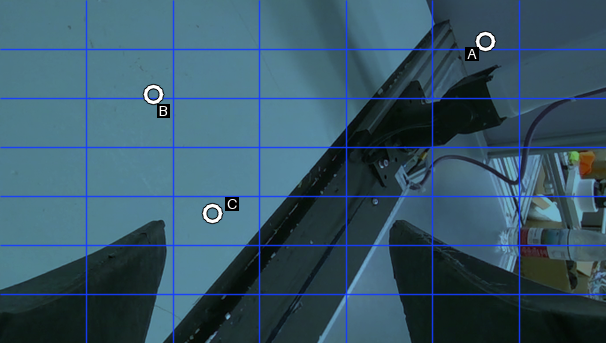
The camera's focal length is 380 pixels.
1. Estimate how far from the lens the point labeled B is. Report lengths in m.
about 0.314 m
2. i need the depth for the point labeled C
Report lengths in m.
about 0.348 m
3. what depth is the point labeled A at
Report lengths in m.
about 0.751 m
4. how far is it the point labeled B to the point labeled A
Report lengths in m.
about 0.670 m
